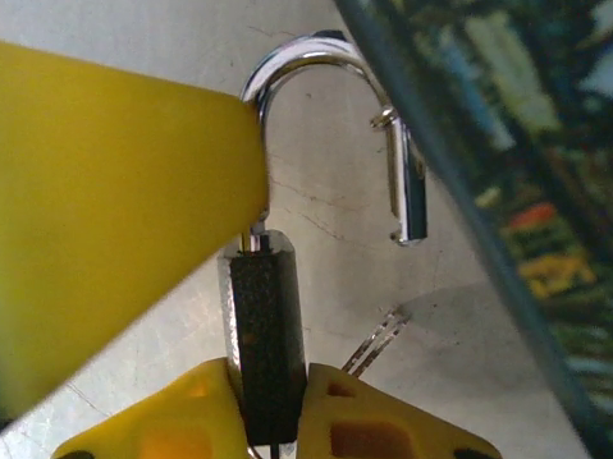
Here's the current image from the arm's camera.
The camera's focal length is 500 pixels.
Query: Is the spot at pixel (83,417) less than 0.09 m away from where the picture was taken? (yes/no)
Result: no
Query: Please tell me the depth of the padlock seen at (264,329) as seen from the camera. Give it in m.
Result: approx. 0.079 m
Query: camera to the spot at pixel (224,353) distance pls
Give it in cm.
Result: approx. 13.1 cm
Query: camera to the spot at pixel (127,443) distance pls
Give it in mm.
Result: approx. 65 mm
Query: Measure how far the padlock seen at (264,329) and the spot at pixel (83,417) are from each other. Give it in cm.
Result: approx. 10.8 cm
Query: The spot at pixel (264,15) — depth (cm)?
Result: approx. 11.7 cm
